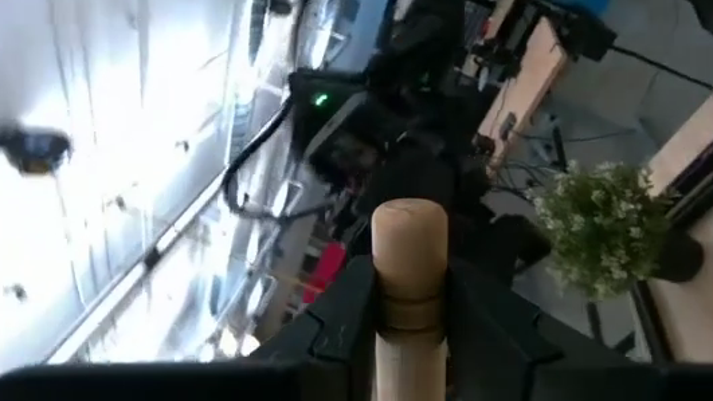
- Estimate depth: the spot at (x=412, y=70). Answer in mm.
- 347 mm
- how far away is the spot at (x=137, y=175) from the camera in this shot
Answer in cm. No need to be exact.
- 367 cm
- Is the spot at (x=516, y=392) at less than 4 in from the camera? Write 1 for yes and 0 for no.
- 1
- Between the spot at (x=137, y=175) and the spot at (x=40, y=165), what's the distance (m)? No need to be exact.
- 0.98 m
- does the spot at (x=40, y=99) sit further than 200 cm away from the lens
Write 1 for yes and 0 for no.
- 1
